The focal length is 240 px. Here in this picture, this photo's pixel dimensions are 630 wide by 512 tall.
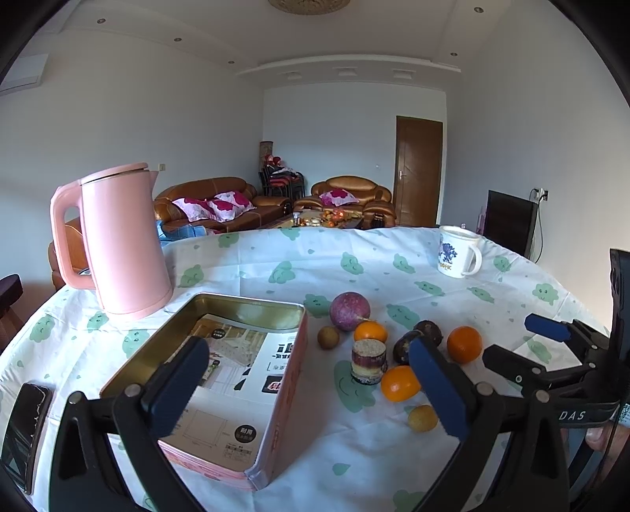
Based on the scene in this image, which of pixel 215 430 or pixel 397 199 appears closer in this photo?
pixel 215 430

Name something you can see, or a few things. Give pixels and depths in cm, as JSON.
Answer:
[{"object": "pink kettle", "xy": [118, 244], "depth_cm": 26.2}]

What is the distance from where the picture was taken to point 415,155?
368.2 cm

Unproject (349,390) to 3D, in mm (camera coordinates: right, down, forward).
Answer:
(41, 120, 215)

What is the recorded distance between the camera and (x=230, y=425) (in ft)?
0.566

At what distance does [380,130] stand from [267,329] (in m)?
4.453

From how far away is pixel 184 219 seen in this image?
221.0cm

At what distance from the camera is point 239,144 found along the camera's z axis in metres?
3.650

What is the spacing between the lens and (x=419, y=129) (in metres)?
3.466

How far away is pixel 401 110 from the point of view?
342.0 cm

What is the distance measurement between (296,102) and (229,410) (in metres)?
4.966

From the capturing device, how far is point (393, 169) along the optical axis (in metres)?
3.874

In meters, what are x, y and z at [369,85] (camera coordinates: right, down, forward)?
(1.135, -3.396, 3.374)

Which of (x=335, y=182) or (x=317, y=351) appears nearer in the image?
(x=317, y=351)

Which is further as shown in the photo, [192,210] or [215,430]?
[192,210]

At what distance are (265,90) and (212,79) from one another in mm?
1617

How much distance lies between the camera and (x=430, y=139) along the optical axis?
3479 millimetres

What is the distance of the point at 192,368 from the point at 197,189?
3.093 metres
